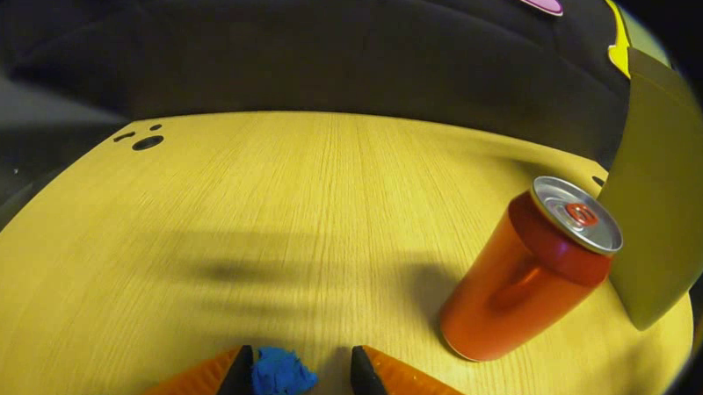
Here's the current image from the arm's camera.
### Given point [283, 137] and point [305, 369], return the one farther from the camera.
point [283, 137]

### What depth does the camera see point [426, 115] at, in centimetres?
44.1 cm

### Estimate the distance that separates point [462, 75] and point [426, 115]. Give it in centimetres.
10.2 cm

### Can you tell how far point [462, 75] is from the camera, in centimetres?
37.7 cm

